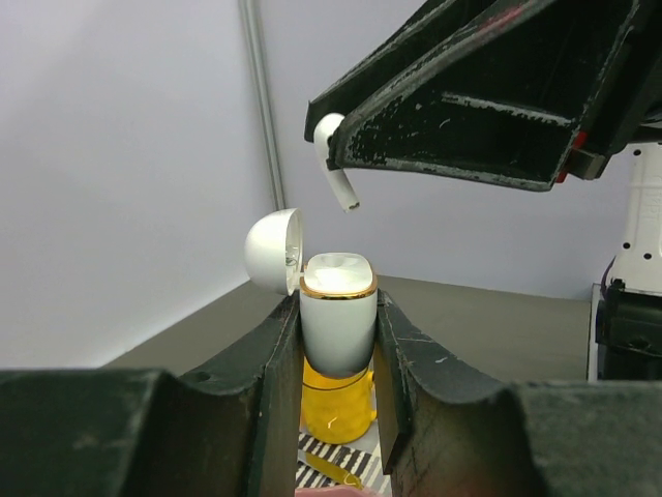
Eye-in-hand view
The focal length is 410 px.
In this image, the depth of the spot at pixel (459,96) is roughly 12.6 cm.
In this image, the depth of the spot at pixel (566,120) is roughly 13.3 cm.
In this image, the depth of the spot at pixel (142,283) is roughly 77.9 cm.
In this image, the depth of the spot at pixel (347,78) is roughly 13.0 cm.
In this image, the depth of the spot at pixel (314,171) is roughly 99.9 cm.
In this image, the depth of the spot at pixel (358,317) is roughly 11.6 cm.
